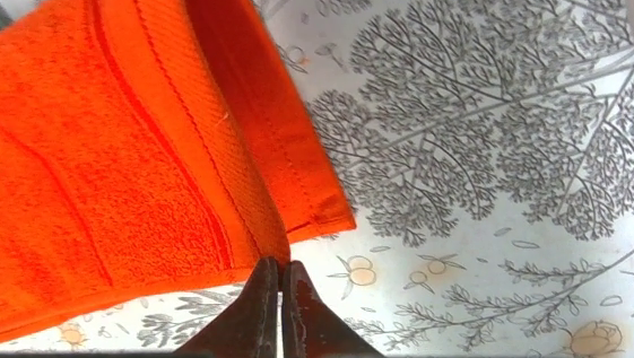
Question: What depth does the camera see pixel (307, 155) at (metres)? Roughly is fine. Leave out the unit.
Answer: 0.18

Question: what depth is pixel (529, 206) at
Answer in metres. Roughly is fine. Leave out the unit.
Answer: 0.18

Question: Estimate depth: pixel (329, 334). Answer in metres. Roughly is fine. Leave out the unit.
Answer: 0.09

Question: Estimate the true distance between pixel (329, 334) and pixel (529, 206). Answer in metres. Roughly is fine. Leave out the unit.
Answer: 0.12

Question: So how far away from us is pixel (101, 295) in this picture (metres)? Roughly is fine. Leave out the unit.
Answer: 0.23

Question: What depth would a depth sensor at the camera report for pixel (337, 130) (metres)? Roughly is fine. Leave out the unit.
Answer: 0.18

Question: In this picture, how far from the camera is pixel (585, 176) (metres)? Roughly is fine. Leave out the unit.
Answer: 0.17

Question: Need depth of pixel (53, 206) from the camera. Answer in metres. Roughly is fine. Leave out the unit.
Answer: 0.21

